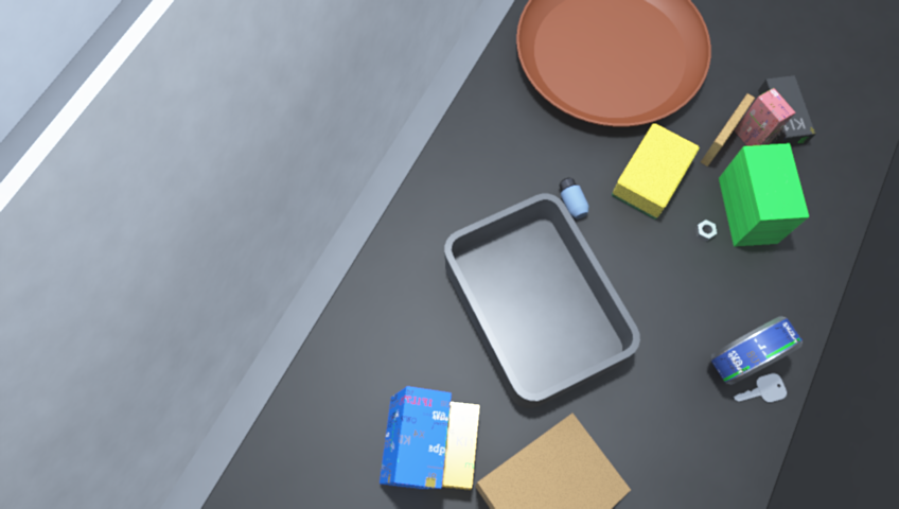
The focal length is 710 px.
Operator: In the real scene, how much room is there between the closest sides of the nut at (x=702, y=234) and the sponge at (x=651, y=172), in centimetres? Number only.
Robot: 4.3
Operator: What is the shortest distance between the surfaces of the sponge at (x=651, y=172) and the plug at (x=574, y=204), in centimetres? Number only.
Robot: 3.5
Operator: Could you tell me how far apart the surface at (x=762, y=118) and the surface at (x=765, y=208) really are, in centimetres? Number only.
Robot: 12.5
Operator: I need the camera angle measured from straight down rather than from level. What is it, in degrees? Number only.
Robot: 20
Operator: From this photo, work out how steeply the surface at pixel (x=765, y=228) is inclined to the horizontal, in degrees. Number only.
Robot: 90
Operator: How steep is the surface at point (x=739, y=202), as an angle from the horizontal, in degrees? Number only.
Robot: 90
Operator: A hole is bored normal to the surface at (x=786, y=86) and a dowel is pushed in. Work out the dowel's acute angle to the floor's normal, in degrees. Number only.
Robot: 0
